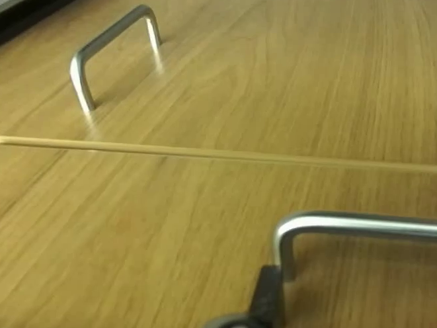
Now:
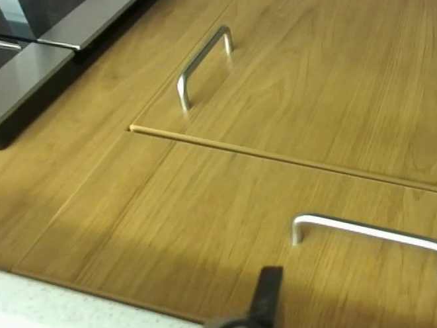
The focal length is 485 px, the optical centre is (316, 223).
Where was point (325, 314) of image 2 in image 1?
out of view
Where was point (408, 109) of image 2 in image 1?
[420, 83]
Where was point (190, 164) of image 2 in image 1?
[87, 177]
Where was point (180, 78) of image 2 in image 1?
[73, 61]
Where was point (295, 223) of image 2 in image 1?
[283, 238]
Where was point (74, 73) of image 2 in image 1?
out of view
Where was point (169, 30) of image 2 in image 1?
[73, 31]
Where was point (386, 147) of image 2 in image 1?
[402, 127]
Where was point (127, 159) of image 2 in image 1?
out of view
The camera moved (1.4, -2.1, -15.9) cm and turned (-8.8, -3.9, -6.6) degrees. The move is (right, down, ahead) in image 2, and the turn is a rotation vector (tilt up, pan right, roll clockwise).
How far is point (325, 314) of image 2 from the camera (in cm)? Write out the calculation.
Match in image 1: out of view, so can't triangulate
Estimated depth ≈ 30.2 cm
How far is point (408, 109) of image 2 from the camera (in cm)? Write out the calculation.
Match in image 1: (420, 83)
Lens distortion: small
With the camera's turn undone = (420, 83) rotated by (8.8, 3.9, 6.6) degrees = (483, 11)
Shift in y = 11 - 109 = -98 px
Pixels from centre = 11 - 223 = -212 px
Depth = (focal length × move down - pixels from centre × move ahead) / shift = (485 × (-2.1) - (-212) × (-15.9)) / (-98) = (-1018.5 - 3370.8) / (-98) = -4389.3 / (-98) = 44.8 cm
